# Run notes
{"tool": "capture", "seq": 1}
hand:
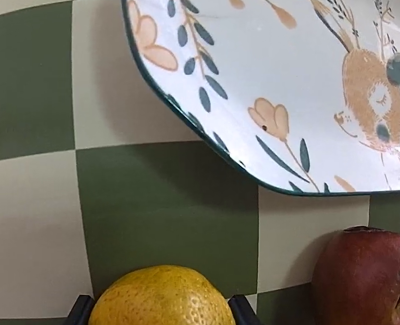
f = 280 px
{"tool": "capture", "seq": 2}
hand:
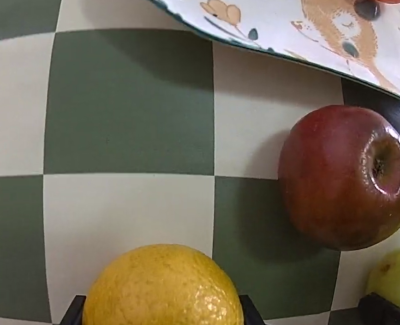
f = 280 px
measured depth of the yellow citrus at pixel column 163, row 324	72 mm
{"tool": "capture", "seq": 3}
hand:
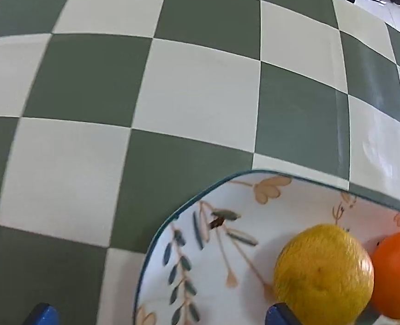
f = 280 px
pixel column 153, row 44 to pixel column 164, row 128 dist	67 mm
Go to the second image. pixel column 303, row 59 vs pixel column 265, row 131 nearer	pixel column 303, row 59
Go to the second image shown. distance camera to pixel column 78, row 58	121 mm
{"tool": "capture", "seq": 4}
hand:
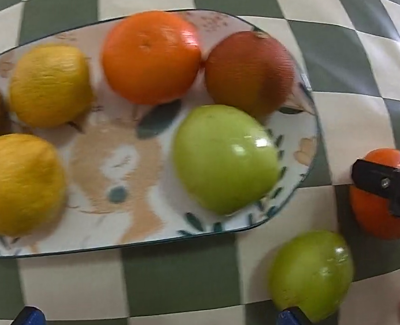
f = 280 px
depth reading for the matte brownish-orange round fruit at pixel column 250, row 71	141 mm
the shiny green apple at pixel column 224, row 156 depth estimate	133 mm
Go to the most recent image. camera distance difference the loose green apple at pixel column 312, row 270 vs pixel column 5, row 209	24 mm
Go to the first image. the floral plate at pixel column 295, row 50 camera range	126 mm
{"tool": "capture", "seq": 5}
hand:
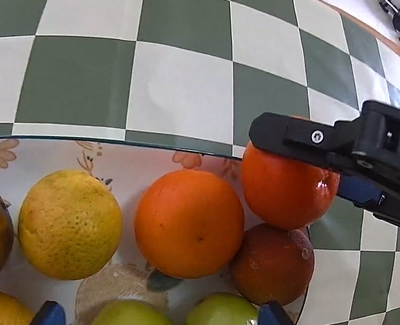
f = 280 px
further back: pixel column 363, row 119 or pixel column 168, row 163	pixel column 168, row 163
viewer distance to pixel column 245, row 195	149 mm
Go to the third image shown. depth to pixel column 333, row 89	207 mm
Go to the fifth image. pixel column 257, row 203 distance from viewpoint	143 mm
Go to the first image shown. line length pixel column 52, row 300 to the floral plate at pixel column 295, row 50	162 mm
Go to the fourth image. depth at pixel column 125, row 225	157 mm
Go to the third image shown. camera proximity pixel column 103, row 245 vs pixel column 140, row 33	pixel column 103, row 245
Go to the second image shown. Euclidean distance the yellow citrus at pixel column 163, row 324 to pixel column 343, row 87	156 mm
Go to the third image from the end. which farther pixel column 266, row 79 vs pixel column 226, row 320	pixel column 266, row 79
